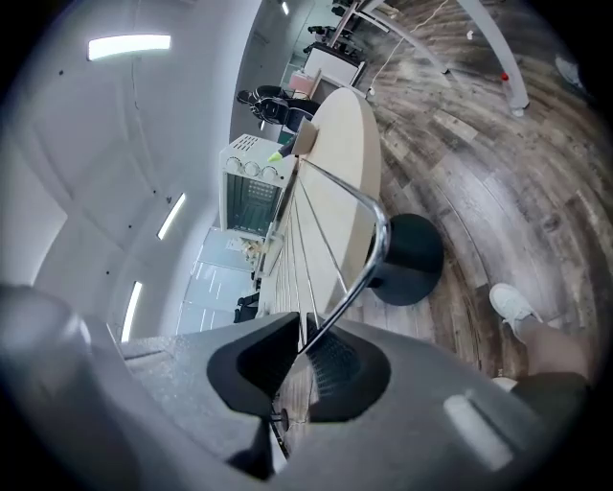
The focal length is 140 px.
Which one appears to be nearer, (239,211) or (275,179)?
(275,179)

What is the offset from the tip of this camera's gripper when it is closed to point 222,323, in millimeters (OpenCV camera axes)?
(-1963, 1934, 2955)

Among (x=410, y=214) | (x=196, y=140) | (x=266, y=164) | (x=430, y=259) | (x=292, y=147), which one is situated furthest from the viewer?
(x=196, y=140)

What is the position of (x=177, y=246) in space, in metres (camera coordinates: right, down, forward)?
(-3.656, 0.103, 3.488)

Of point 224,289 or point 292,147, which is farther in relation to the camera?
point 224,289

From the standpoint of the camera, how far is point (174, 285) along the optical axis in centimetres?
304.7

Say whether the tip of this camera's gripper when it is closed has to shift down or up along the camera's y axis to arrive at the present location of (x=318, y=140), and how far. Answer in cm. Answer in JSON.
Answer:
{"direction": "up", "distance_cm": 30.5}

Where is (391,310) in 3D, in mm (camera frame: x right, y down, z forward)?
(543, 408, 760)

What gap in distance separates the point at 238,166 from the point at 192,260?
429.9 centimetres

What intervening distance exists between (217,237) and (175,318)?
2577mm

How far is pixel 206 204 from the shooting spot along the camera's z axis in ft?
14.668

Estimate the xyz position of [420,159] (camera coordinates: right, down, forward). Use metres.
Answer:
(0.762, -0.543, 0.709)

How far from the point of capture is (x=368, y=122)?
0.133 metres

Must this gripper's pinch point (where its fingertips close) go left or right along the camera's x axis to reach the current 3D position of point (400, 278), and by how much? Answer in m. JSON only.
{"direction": "right", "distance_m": 0.587}

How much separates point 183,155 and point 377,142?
15.814 ft

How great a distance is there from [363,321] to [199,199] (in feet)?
17.620

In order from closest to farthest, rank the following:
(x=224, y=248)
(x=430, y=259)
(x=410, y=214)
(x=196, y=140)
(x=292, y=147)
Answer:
(x=292, y=147)
(x=430, y=259)
(x=410, y=214)
(x=196, y=140)
(x=224, y=248)

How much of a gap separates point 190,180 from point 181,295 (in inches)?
132.84

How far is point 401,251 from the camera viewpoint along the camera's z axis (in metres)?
0.493

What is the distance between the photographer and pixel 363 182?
0.417 feet

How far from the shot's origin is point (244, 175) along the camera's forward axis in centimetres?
46.1

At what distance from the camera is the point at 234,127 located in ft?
9.215

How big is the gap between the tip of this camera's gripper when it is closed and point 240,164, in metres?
0.494

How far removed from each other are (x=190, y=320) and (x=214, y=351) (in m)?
4.324

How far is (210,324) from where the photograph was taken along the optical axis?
2.951 m

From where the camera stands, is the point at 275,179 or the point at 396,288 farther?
the point at 396,288

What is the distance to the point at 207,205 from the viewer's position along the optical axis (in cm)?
446.3
